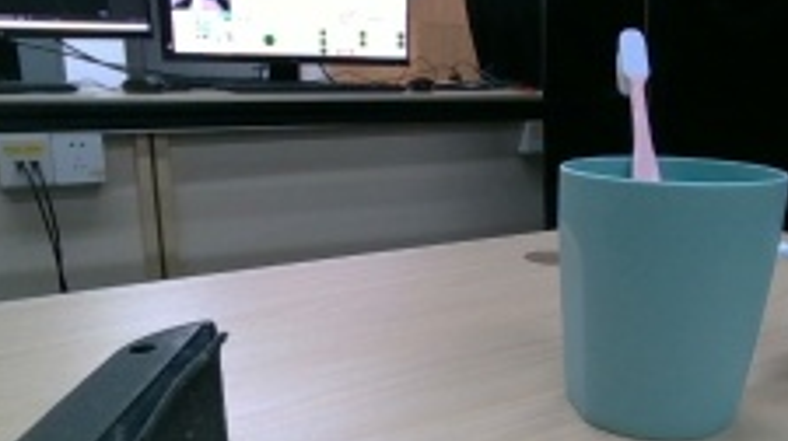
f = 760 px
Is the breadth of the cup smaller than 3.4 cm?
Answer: Nope.
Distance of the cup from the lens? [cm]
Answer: It's roughly 27.2 cm from the lens.
